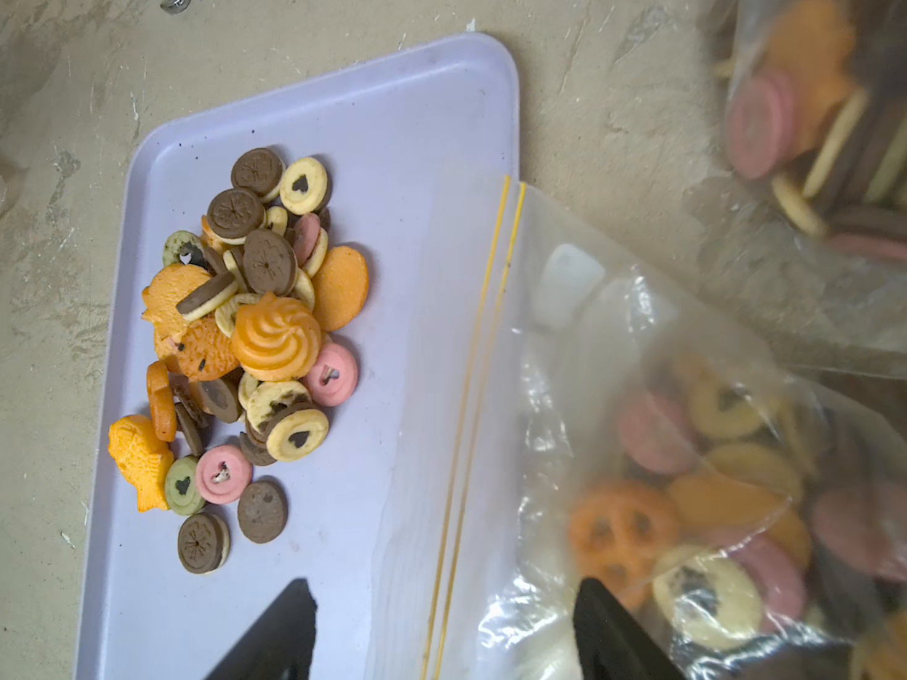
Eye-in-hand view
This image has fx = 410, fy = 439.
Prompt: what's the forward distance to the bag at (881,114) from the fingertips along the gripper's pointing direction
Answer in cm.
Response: 7.7 cm.

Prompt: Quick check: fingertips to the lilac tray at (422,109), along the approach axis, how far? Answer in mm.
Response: 192 mm.

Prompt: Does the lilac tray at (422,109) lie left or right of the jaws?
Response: Left.

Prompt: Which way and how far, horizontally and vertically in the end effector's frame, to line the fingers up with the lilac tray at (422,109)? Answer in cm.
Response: Left 1.3 cm, then up 10.4 cm.

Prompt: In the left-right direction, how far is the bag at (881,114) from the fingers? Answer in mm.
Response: Right 127 mm.

